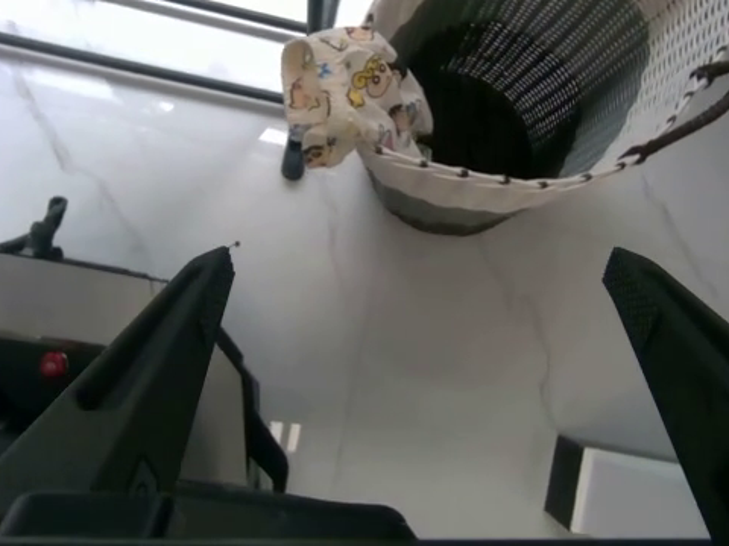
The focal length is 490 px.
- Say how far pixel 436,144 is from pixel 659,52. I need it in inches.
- 15.2 in
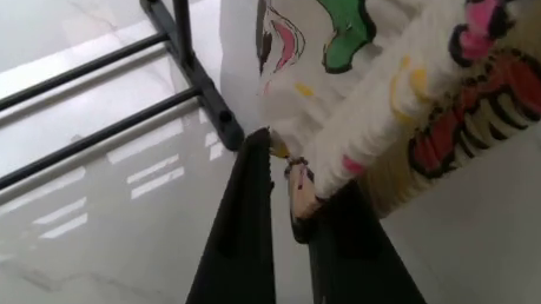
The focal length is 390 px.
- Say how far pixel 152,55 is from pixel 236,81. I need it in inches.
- 6.8 in
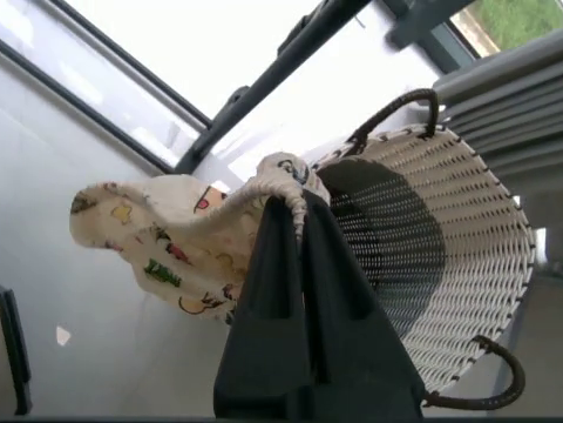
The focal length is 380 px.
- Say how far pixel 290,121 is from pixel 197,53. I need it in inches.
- 10.6 in
